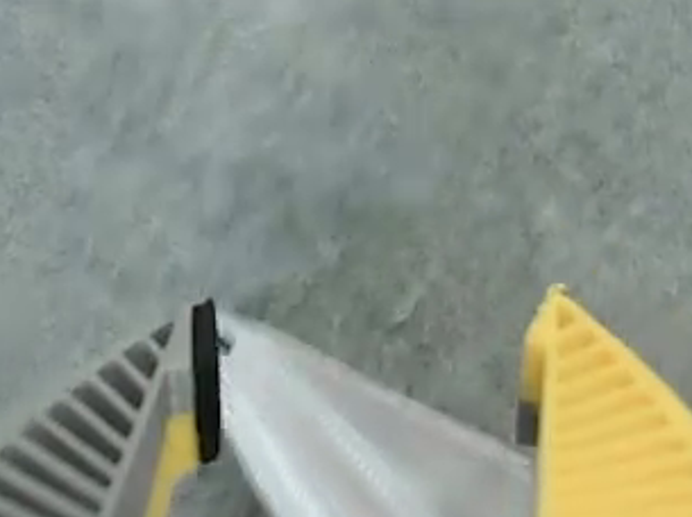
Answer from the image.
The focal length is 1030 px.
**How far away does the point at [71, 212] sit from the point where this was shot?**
approx. 25.6 cm

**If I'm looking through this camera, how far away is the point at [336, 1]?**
approx. 28.5 cm

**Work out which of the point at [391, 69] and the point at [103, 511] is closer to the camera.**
the point at [103, 511]

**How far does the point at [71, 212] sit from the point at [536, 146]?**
approx. 14.6 cm

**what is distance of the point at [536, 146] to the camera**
approx. 32.2 cm

